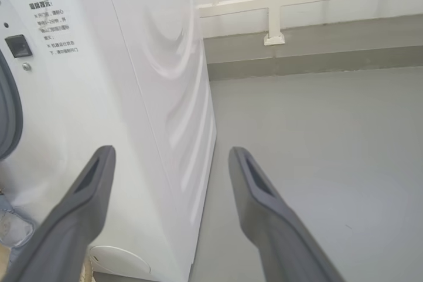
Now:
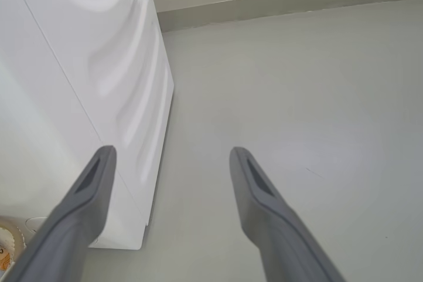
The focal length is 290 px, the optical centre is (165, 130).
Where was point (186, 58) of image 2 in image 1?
[226, 107]
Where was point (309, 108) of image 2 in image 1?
[346, 165]
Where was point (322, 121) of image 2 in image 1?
[359, 178]
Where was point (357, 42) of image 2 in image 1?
[393, 104]
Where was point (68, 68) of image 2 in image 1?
[155, 128]
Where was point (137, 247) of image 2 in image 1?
out of view
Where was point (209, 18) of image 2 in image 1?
[249, 71]
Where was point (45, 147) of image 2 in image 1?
[134, 190]
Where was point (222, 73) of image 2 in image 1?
[261, 124]
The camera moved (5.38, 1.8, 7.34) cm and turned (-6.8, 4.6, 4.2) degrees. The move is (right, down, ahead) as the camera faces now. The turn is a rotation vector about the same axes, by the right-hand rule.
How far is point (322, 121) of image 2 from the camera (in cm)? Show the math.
Same point in image 1: (359, 178)
Lens distortion: small
Without the rotation = (359, 178) rotated by (6.8, -4.6, -4.2) degrees = (327, 129)
Shift in y = 129 - 121 = 8 px, too small to triangulate
Estimated depth: about 59.2 cm
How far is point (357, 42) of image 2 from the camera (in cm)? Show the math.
Same point in image 1: (393, 104)
Lens distortion: small
Without the rotation = (393, 104) rotated by (6.8, -4.6, -4.2) degrees = (358, 56)
Shift in y = 56 - 42 = 14 px
Pixels from centre = 56 - 130 = -74 px
Depth = (focal length * move down - pixels from centre * move ahead) / shift = (290 * 1.8 - (-74) * 7.34) / 14 = (522 - (-543.16)) / 14 = 1065.16 / 14 = 76.1 cm
